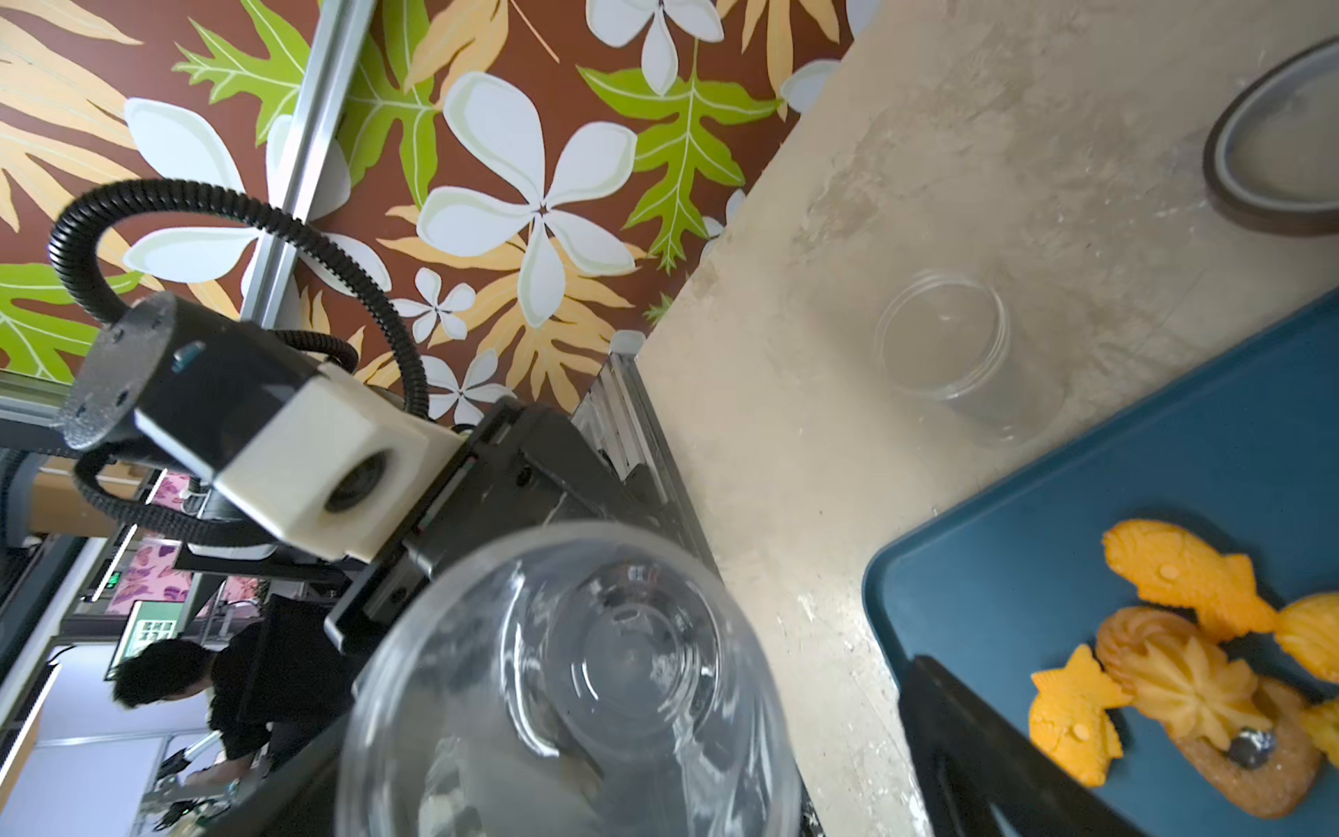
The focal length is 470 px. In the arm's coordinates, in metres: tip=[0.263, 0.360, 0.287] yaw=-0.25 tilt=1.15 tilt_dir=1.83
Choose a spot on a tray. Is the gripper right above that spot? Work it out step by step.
Tray: pixel (992, 588)
Going straight down, the gripper lands at: (1031, 677)
Error right in the picture ≈ -0.009 m
Error up in the picture ≈ 0.044 m
Picture right, in the arm's axes = (cos(yaw), sin(yaw)) = (cos(-0.25), sin(-0.25)) = (0.969, -0.247)
Picture up, in the arm's axes = (-sin(yaw), cos(yaw)) = (0.247, 0.969)
Move = error right * picture right + error up * picture up = -0.009 * (0.969, -0.247) + 0.044 * (0.247, 0.969) = (0.002, 0.045) m
Target = tip + move = (0.263, 0.360) + (0.002, 0.045) = (0.265, 0.405) m
Length of the move = sqrt(0.002^2 + 0.045^2) = 0.045 m
Lined up (within 0.02 m)? 0.045 >= 0.02, so no
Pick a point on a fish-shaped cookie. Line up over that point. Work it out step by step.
Fish-shaped cookie: pixel (1071, 730)
Going straight down, the gripper lands at: (1031, 677)
Error right in the picture ≈ 0.012 m
Error up in the picture ≈ -0.022 m
Picture right, in the arm's axes = (cos(yaw), sin(yaw)) = (cos(-0.25), sin(-0.25)) = (0.969, -0.247)
Picture up, in the arm's axes = (-sin(yaw), cos(yaw)) = (0.247, 0.969)
Move = error right * picture right + error up * picture up = 0.012 * (0.969, -0.247) + (-0.022) * (0.247, 0.969) = (0.006, -0.024) m
Target = tip + move = (0.263, 0.360) + (0.006, -0.024) = (0.269, 0.336) m
Length of the move = sqrt(0.006^2 + (-0.024)^2) = 0.025 m
Lined up before the move (within 0.02 m)? 0.025 >= 0.02, so no
